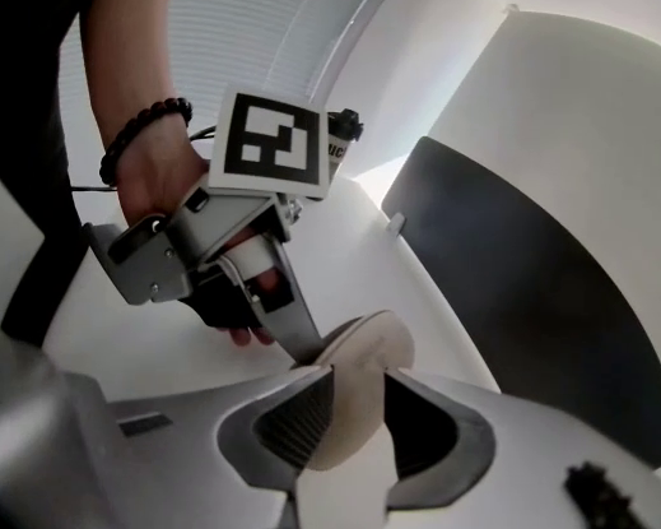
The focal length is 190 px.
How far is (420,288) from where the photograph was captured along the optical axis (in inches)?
13.98

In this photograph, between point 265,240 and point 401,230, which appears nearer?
point 265,240

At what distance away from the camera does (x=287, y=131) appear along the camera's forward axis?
0.095 meters

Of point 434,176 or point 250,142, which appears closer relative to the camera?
point 250,142

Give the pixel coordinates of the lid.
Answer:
[361,360]

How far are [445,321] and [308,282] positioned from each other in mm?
260

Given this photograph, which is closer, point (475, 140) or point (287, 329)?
point (287, 329)

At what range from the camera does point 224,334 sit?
0.187 m

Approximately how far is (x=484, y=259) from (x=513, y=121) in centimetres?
43.7

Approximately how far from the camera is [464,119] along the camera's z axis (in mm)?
436

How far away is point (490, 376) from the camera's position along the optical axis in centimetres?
23.0

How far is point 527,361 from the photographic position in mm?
175

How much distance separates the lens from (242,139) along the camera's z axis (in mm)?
86

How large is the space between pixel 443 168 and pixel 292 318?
41.7 cm

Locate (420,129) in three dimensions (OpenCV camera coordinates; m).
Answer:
(0.317, -0.506, 0.577)

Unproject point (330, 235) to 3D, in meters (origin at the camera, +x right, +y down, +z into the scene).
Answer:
(-0.001, -0.056, 0.366)

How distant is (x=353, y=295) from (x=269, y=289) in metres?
0.183

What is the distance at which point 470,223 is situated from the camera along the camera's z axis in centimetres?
28.9
